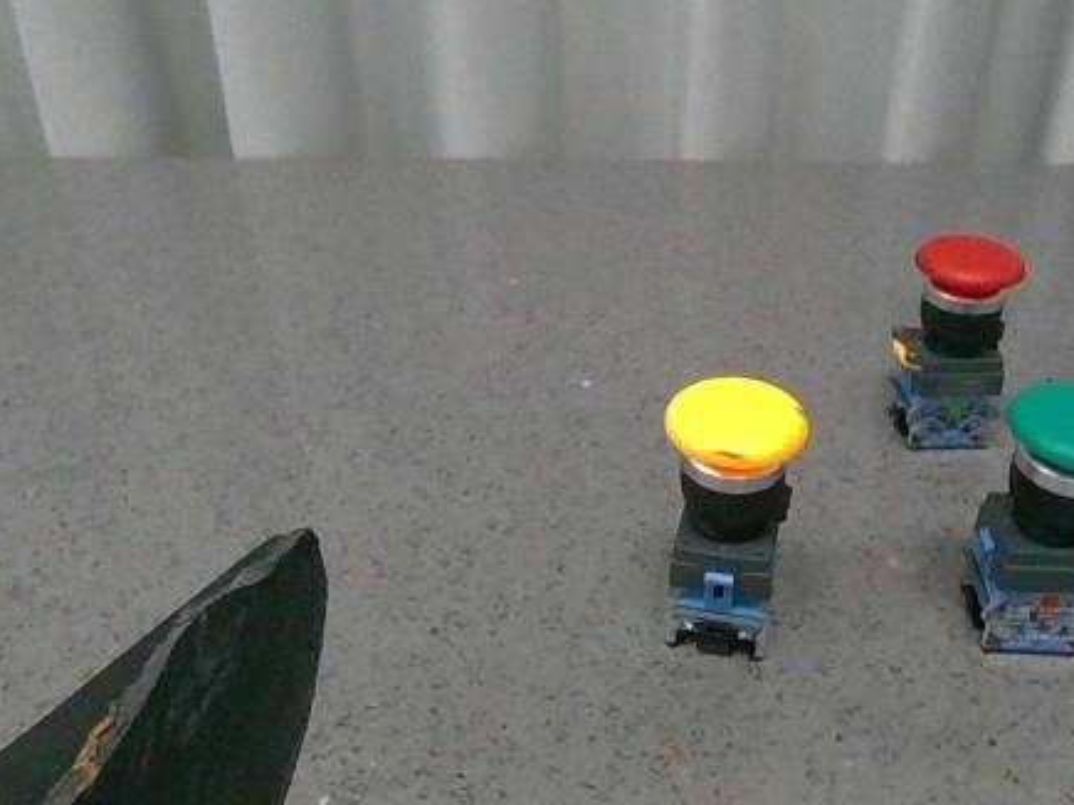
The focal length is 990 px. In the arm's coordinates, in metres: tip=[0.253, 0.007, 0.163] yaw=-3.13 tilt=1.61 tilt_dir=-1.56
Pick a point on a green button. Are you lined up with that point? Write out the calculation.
Green button: at (1062, 514)
Going straight down, the gripper lands: below the picture
Error right in the picture ≈ 0.114 m
Error up in the picture ≈ 0.135 m
Picture right, in the arm's axes = (cos(yaw), sin(yaw)) = (cos(-3.13), sin(-3.13)) = (-1.000, -0.012)
Picture up, in the arm's axes = (-sin(yaw), cos(yaw)) = (0.012, -1.000)
Move = error right * picture right + error up * picture up = 0.114 * (-1.000, -0.012) + 0.135 * (0.012, -1.000) = (-0.112, -0.136) m
Goal = tip + move = (0.253, 0.007) + (-0.112, -0.136) = (0.141, -0.129) m
Distance to move = sqrt((-0.112)^2 + (-0.136)^2) = 0.176 m
Lined up (within 0.02 m)? 0.176 >= 0.02, so no
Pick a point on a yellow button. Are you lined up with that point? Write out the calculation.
Yellow button: at (736, 495)
Going straight down, the gripper lands: below the picture
Error right in the picture ≈ 0.024 m
Error up in the picture ≈ 0.132 m
Picture right, in the arm's axes = (cos(yaw), sin(yaw)) = (cos(-3.13), sin(-3.13)) = (-1.000, -0.012)
Picture up, in the arm's axes = (-sin(yaw), cos(yaw)) = (0.012, -1.000)
Move = error right * picture right + error up * picture up = 0.024 * (-1.000, -0.012) + 0.132 * (0.012, -1.000) = (-0.022, -0.132) m
Goal = tip + move = (0.253, 0.007) + (-0.022, -0.132) = (0.231, -0.125) m
Distance to move = sqrt((-0.022)^2 + (-0.132)^2) = 0.134 m
Lined up (within 0.02 m)? 0.134 >= 0.02, so no
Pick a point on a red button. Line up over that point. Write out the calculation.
Red button: at (964, 334)
Going straight down, the gripper lands: below the picture
Error right in the picture ≈ 0.117 m
Error up in the picture ≈ 0.235 m
Picture right, in the arm's axes = (cos(yaw), sin(yaw)) = (cos(-3.13), sin(-3.13)) = (-1.000, -0.012)
Picture up, in the arm's axes = (-sin(yaw), cos(yaw)) = (0.012, -1.000)
Move = error right * picture right + error up * picture up = 0.117 * (-1.000, -0.012) + 0.235 * (0.012, -1.000) = (-0.114, -0.236) m
Goal = tip + move = (0.253, 0.007) + (-0.114, -0.236) = (0.139, -0.229) m
Distance to move = sqrt((-0.114)^2 + (-0.236)^2) = 0.262 m
Lined up already (within 0.02 m)? 0.262 >= 0.02, so no
